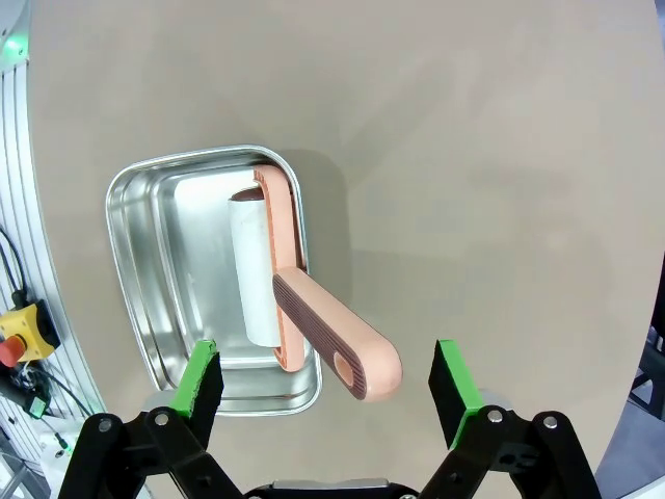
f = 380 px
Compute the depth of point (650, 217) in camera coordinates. Point (650, 217) sits about 26.9cm away.
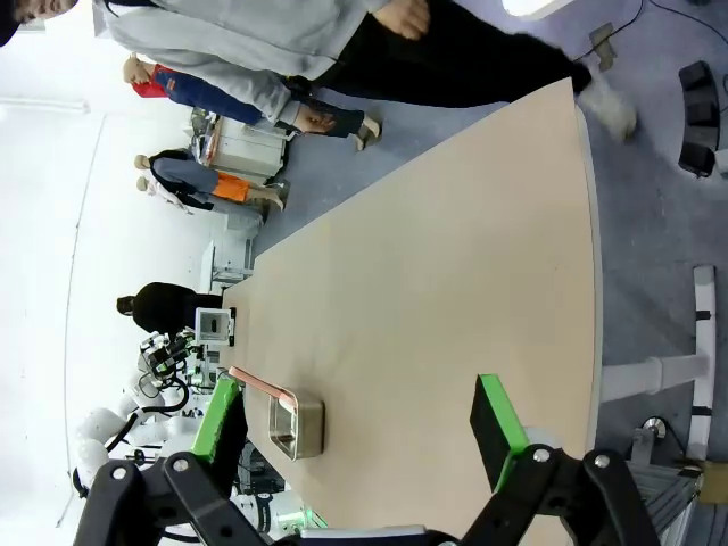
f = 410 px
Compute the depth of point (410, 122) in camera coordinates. Point (410, 122) sits about 219.7cm away.
